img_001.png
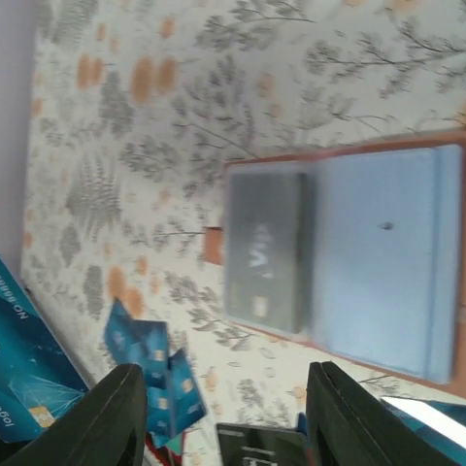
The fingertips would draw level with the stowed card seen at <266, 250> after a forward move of 135 mm.
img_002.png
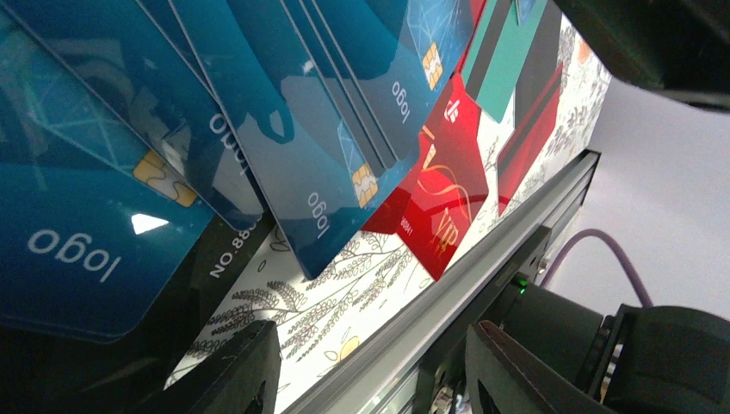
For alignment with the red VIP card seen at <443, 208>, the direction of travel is right.
